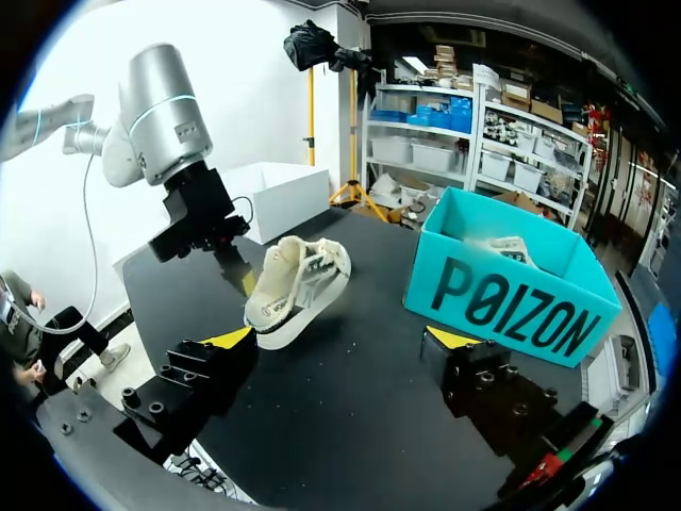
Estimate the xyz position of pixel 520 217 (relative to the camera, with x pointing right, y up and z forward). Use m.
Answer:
(0.426, 0.085, 0.408)

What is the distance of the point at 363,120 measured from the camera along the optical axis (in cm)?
210.2

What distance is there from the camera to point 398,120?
6.509 ft

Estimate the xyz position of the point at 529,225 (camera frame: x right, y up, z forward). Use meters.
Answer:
(0.449, 0.068, 0.399)

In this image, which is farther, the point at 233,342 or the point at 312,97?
the point at 312,97

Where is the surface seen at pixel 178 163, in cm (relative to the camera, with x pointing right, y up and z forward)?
(-17.6, 9.7, 18.0)

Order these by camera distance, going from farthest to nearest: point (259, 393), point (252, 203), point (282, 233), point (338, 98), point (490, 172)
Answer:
point (338, 98), point (490, 172), point (282, 233), point (252, 203), point (259, 393)

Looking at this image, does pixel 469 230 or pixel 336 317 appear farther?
pixel 469 230

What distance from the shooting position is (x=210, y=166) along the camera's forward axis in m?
1.366

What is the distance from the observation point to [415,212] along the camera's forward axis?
5.827 feet

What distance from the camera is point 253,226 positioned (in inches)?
21.43

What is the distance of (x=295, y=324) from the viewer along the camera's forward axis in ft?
0.998

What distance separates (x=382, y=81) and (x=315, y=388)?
3.021m

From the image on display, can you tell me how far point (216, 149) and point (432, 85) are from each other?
2047mm

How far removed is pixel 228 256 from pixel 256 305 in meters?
0.094

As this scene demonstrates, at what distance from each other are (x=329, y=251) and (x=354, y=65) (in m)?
2.019

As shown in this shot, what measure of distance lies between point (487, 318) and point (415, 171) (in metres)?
2.405

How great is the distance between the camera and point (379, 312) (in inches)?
14.85

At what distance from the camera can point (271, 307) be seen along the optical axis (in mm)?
320

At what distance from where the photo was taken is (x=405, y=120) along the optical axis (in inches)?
79.23

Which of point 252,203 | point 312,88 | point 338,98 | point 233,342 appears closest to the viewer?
point 233,342

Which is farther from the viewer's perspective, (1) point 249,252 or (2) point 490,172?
(2) point 490,172

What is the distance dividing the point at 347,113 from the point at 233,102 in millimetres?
1235
